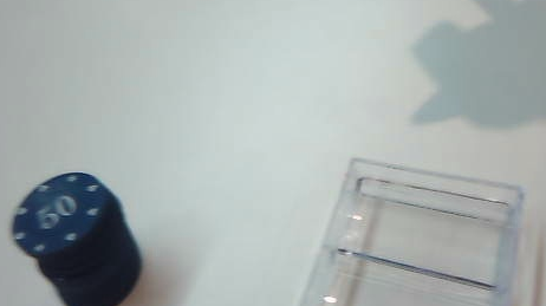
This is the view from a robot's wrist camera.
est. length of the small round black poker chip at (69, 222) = 6.3 centimetres
